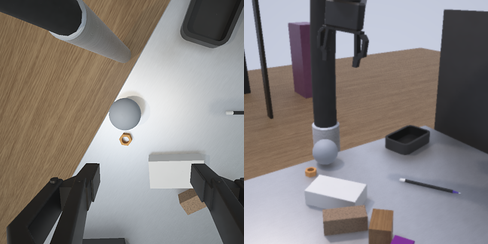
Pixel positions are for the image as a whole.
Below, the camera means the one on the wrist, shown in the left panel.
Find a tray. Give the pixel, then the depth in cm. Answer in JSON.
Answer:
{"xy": [211, 21], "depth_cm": 32.7}

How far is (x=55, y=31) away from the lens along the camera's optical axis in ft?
1.070

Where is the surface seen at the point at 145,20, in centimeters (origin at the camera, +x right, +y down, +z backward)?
(12.7, -54.9, -96.0)

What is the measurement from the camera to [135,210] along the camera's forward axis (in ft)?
1.523

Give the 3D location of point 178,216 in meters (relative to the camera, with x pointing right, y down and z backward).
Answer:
(0.144, 0.241, -0.447)

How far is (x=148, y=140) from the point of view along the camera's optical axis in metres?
0.410

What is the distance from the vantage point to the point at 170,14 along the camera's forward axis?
339mm

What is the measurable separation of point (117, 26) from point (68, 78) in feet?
1.363

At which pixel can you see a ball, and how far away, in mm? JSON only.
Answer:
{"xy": [124, 114], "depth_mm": 336}

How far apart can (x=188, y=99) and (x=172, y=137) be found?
9.0cm

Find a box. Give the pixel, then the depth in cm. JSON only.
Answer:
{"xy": [172, 170], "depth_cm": 38.0}

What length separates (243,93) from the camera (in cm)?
35.0

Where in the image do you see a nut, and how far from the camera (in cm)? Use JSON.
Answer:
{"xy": [125, 142], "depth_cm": 41.4}

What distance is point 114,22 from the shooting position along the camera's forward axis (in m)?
0.992

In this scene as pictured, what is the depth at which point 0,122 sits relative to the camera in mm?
1283

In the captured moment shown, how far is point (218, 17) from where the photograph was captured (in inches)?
12.72
